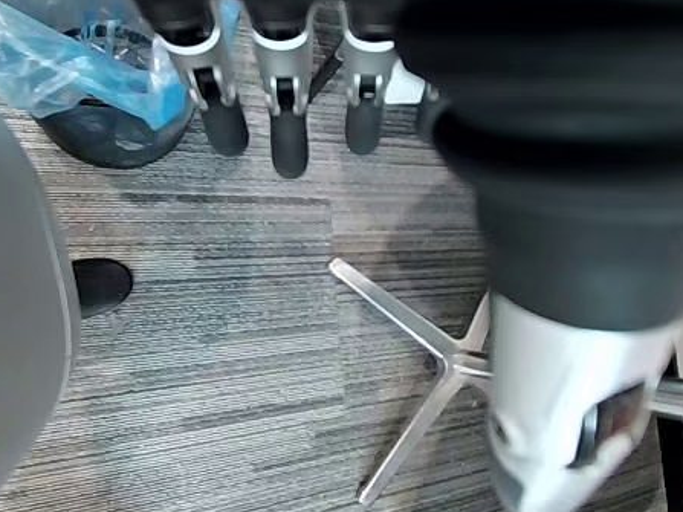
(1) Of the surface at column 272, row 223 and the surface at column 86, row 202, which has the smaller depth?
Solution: surface at column 86, row 202
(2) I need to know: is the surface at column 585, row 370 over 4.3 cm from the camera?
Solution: yes
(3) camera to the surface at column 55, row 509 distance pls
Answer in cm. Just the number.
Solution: 50.2
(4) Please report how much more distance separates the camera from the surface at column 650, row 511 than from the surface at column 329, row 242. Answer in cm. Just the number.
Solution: 15.9
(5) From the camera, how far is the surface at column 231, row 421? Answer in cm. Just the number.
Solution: 58.3
